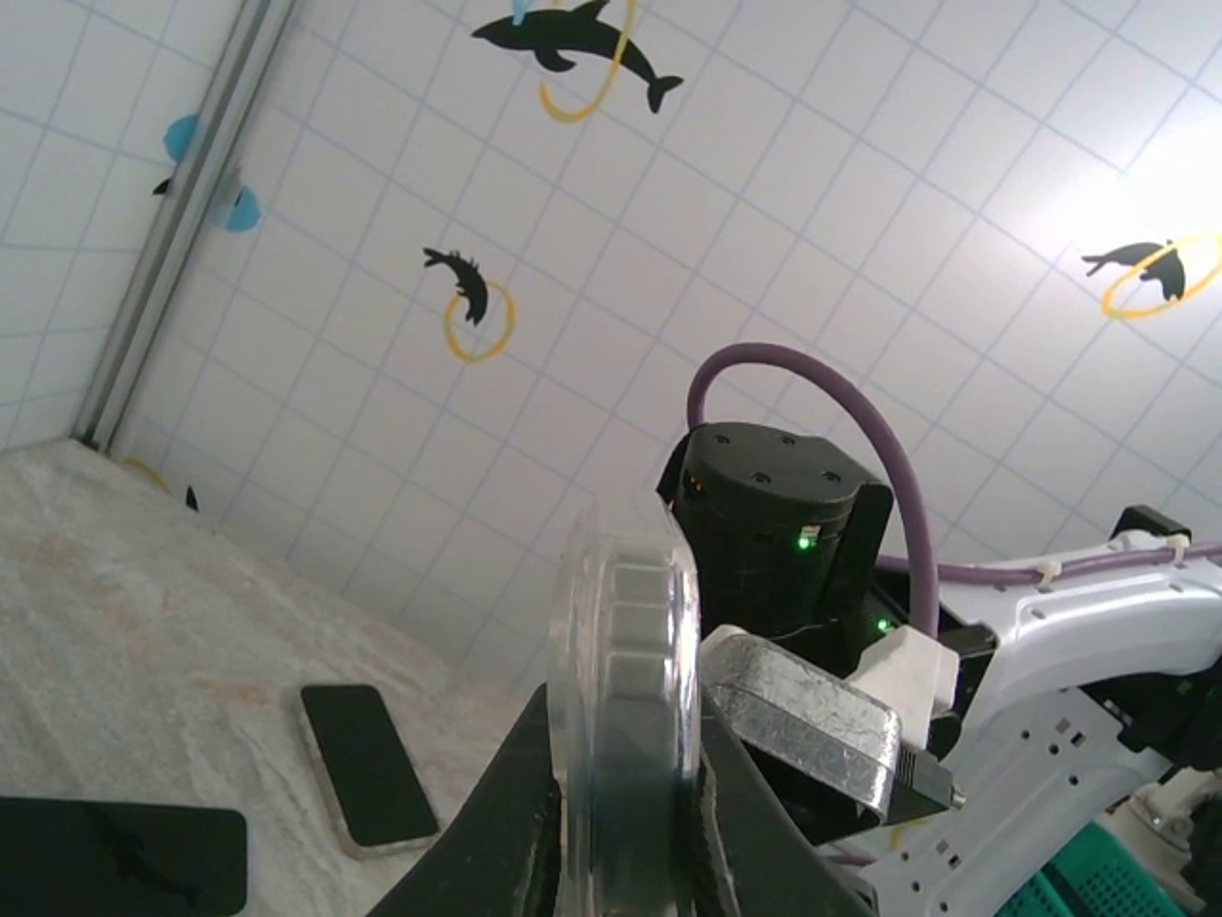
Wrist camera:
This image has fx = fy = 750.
How far from the camera would you say the phone located at x=375, y=797 is? In inches, please. Number only.
Answer:
20.7
Planning a pinch grasp on the phone located at x=375, y=797: how wide is it? In inches, please. Number only.
Answer:
2.7
